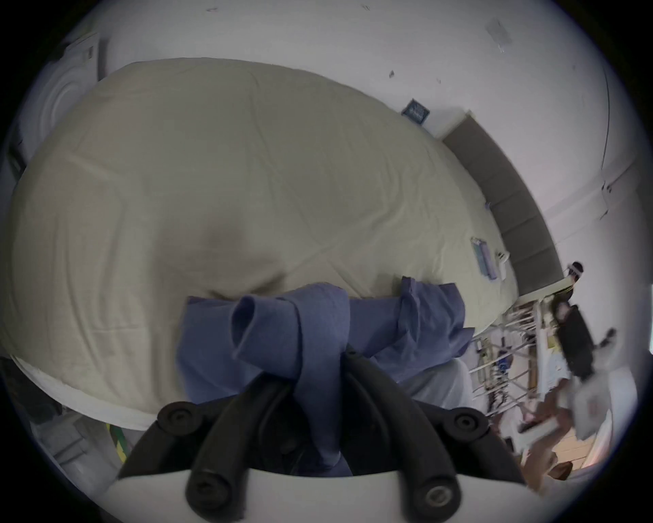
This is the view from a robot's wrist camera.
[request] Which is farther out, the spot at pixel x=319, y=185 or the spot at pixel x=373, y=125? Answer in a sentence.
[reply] Of the two, the spot at pixel x=319, y=185 and the spot at pixel x=373, y=125, the farther is the spot at pixel x=373, y=125.
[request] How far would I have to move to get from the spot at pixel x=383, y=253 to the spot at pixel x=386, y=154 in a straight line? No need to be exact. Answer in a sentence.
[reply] The distance of the spot at pixel x=383, y=253 from the spot at pixel x=386, y=154 is about 326 millimeters.
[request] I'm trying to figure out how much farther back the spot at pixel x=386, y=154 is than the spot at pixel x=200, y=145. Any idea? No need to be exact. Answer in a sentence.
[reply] The spot at pixel x=386, y=154 is more remote from the camera than the spot at pixel x=200, y=145 by 235 millimeters.
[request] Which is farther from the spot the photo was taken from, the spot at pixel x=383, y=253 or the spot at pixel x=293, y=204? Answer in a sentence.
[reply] Checking the spot at pixel x=383, y=253 against the spot at pixel x=293, y=204, the farther from the camera turns out to be the spot at pixel x=383, y=253.
